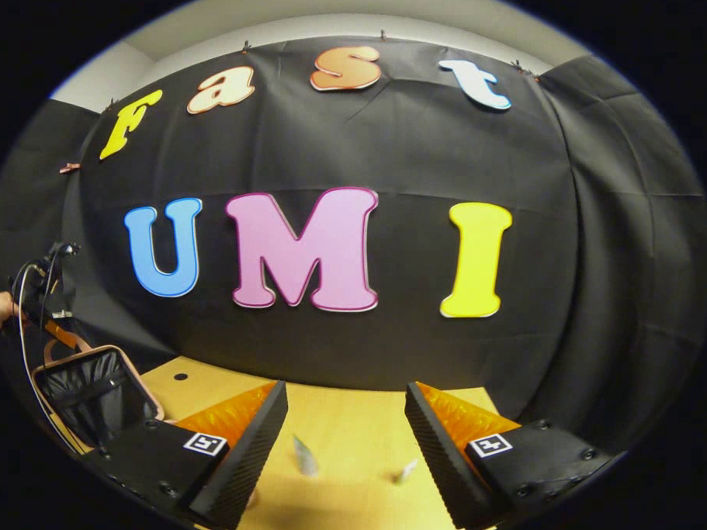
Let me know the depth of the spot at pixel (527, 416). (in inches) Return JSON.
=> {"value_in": 23}
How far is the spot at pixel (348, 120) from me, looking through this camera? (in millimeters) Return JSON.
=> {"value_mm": 501}
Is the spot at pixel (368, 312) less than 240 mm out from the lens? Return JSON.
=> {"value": false}
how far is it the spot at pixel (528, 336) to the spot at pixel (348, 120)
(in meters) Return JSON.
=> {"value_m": 0.81}
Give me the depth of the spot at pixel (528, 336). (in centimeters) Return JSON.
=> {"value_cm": 56}
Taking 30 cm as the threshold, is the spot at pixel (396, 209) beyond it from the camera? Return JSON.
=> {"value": true}
